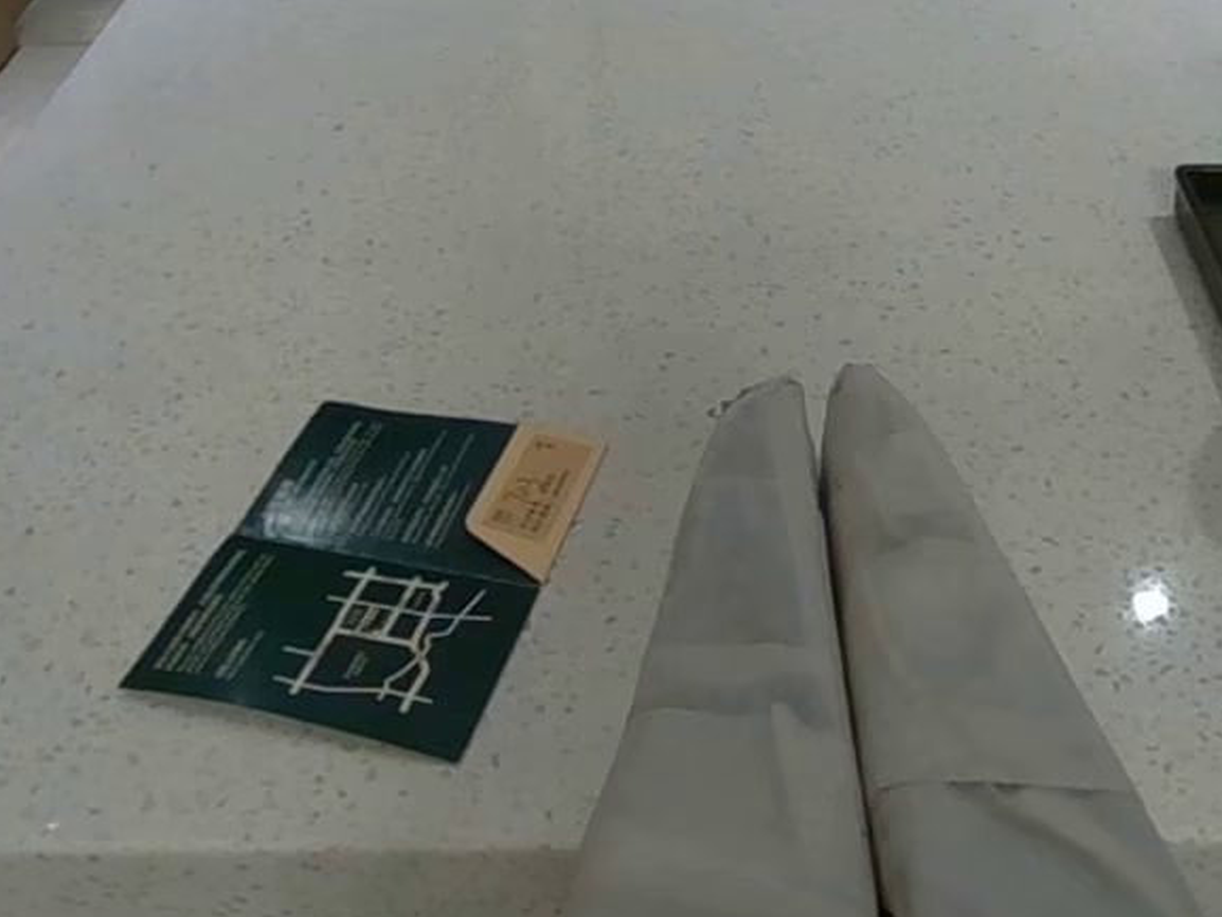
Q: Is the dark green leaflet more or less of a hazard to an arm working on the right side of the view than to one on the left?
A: Less.
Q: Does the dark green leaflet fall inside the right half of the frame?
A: No.
